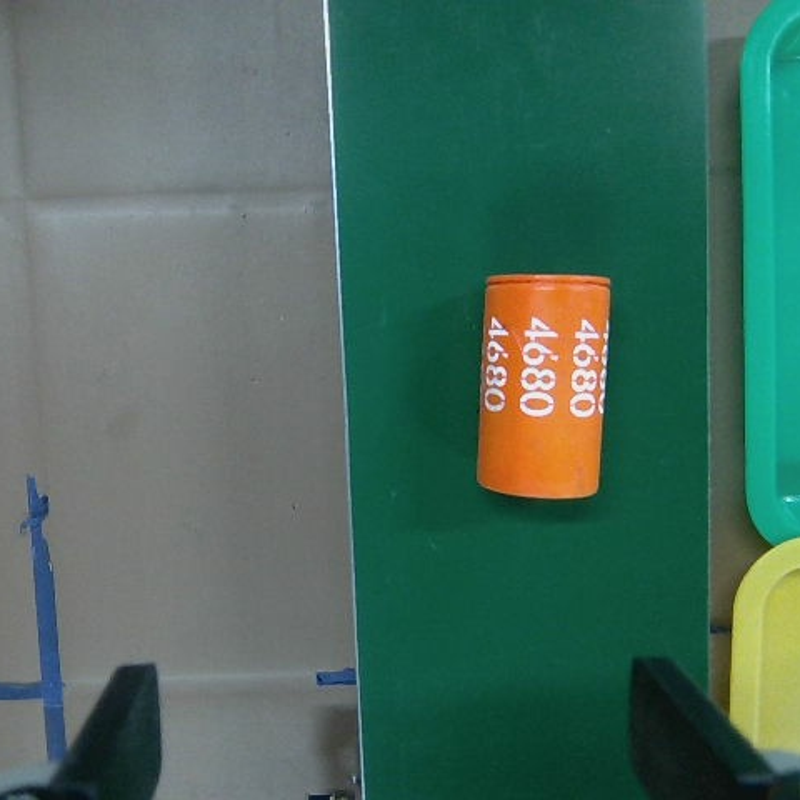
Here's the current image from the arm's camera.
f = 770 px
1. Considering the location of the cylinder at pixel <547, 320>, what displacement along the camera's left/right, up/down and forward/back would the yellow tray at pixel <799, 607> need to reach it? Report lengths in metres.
0.160 m to the left, 0.136 m up, 0.113 m back.
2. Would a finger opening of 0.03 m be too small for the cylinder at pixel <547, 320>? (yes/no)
Yes.
